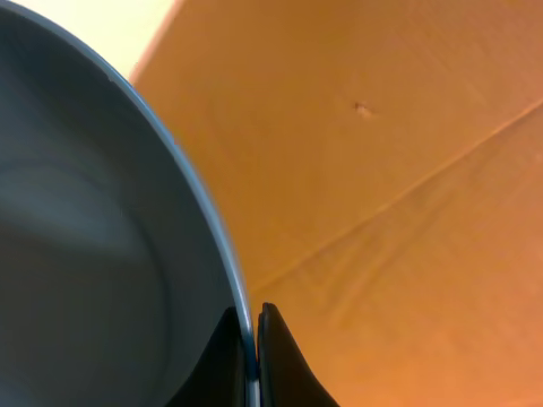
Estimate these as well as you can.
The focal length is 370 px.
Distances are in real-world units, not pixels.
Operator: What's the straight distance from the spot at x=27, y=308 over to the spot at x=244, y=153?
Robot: approx. 0.417m
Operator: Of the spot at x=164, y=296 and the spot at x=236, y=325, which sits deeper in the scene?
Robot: the spot at x=164, y=296
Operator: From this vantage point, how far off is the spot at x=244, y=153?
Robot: approx. 0.527m
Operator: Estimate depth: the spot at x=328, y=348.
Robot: approx. 0.570m
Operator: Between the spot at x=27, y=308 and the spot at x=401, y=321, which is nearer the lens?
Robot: the spot at x=27, y=308
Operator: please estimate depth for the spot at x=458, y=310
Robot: approx. 0.468m
